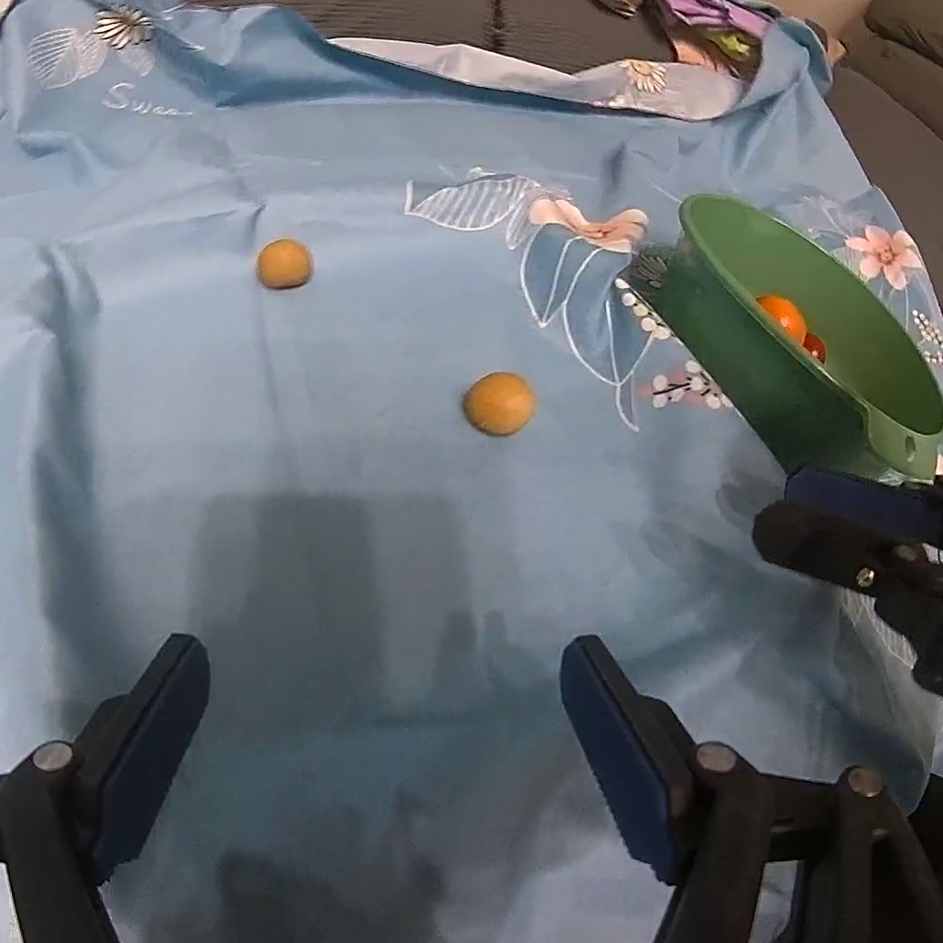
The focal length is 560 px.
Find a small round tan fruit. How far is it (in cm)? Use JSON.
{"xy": [499, 404], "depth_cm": 21.5}
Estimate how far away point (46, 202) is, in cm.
27.4
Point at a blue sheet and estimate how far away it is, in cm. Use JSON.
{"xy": [21, 429], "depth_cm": 15.9}
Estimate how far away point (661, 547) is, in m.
0.204
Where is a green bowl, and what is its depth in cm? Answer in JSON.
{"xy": [865, 412], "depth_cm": 17.4}
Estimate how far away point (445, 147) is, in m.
0.386
